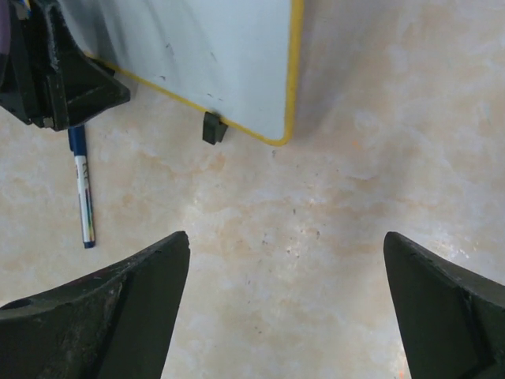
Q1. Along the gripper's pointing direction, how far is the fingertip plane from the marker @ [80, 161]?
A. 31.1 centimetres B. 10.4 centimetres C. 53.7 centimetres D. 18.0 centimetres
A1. D

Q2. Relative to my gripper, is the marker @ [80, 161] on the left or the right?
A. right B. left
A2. B

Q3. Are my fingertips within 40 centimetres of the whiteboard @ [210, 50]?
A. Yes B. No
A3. A

